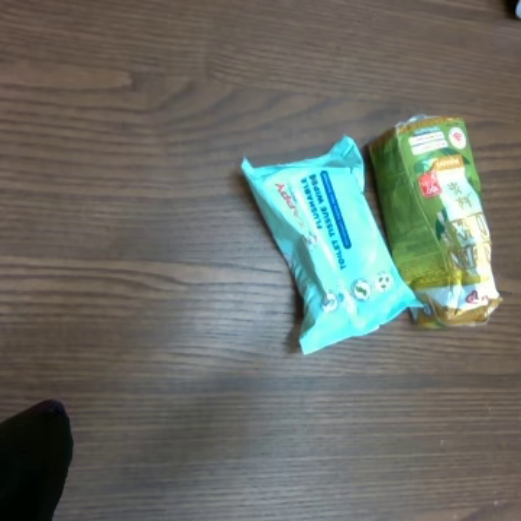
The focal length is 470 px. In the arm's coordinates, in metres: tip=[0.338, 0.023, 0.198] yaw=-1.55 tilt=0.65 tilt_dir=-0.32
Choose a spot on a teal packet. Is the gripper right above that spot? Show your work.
Teal packet: at (356, 294)
Where the gripper would land: (225, 362)
Offset right in the picture ≈ 0.075 m
Offset up in the picture ≈ 0.042 m
Picture right, in the arm's axes = (cos(yaw), sin(yaw)) = (cos(-1.55), sin(-1.55)) = (0.021, -1.000)
Picture up, in the arm's axes = (-sin(yaw), cos(yaw)) = (1.000, 0.021)
Move = offset right × picture right + offset up × picture up = 0.075 × (0.021, -1.000) + 0.042 × (1.000, 0.021) = (0.044, -0.074) m
Target = tip + move = (0.338, 0.023) + (0.044, -0.074) = (0.382, -0.051) m
Length of the move = √(0.044² + (-0.074)²) = 0.086 m
Lined up (within 0.02 m)? 0.086 ≥ 0.02, so no
